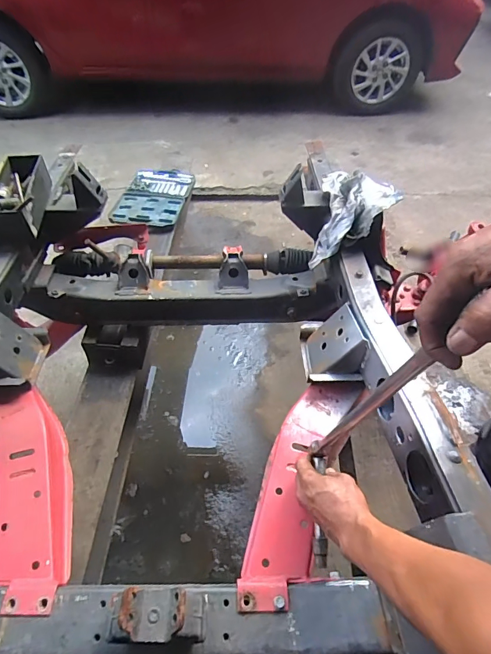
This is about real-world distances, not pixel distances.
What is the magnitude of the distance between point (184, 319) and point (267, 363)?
0.570 meters

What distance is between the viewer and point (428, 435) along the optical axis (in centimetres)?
51.1

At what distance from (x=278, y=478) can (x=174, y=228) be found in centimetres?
96.6

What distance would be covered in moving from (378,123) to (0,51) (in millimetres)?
2211

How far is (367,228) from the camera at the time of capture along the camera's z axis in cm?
78.7

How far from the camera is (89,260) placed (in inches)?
38.69

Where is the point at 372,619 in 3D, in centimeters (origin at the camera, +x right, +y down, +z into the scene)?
(15.0, 34.9, 47.4)

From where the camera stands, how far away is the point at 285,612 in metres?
0.517

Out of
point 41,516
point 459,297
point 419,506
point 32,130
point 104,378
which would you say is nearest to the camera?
point 459,297

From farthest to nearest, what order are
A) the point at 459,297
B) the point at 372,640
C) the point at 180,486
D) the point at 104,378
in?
the point at 180,486
the point at 104,378
the point at 372,640
the point at 459,297

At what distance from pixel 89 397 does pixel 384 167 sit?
6.650ft

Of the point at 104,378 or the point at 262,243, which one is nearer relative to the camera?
the point at 104,378

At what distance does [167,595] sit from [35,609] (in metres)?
0.187

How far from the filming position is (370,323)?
68.2cm

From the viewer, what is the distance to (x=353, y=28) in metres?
2.289

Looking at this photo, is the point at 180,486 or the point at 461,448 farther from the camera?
the point at 180,486

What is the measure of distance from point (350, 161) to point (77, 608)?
2.311 metres

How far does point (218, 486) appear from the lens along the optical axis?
116.4 centimetres

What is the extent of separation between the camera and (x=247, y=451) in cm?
125.0

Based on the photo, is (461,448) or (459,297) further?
(461,448)

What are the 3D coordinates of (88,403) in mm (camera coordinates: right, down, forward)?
(-371, 180, 928)

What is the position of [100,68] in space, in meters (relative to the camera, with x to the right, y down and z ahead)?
(-0.814, -1.445, 2.236)

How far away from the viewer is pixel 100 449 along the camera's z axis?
2.795 ft
